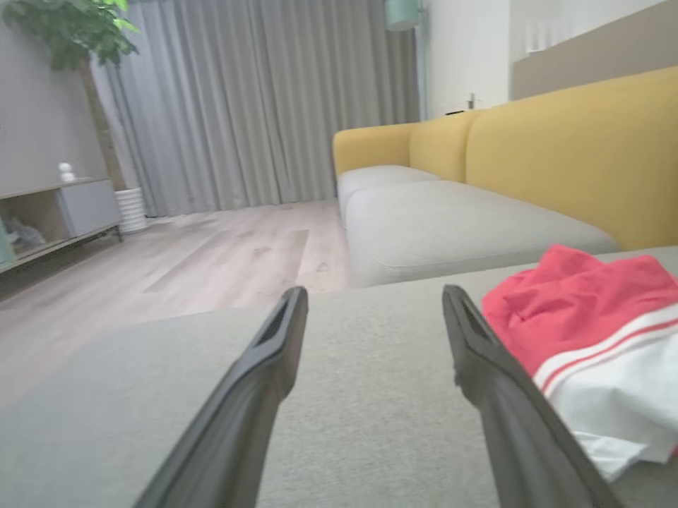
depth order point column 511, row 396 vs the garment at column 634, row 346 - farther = the garment at column 634, row 346
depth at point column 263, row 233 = 8.3 ft
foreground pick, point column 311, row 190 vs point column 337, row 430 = point column 337, row 430
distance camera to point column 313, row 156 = 12.0 ft
